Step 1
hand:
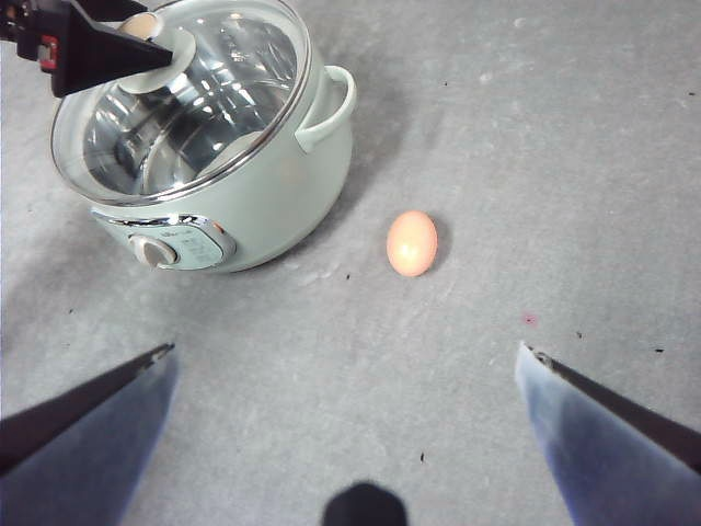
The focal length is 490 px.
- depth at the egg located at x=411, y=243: 40.1 cm
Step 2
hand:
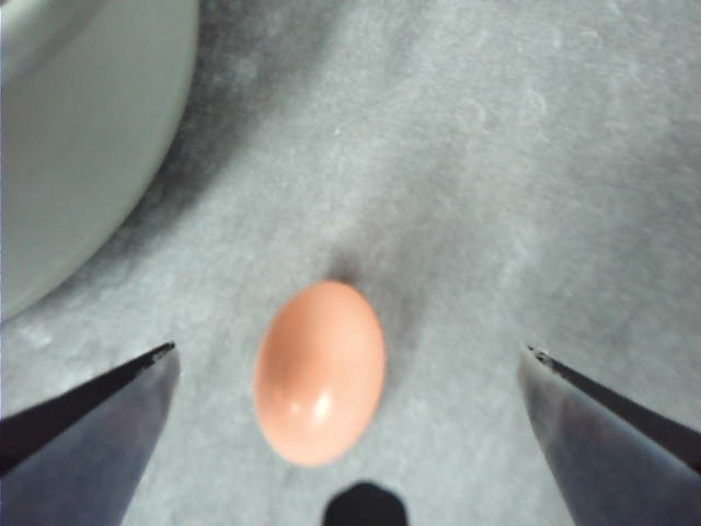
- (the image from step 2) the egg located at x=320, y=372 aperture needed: 4.2 cm
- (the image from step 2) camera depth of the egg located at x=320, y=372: 15.0 cm
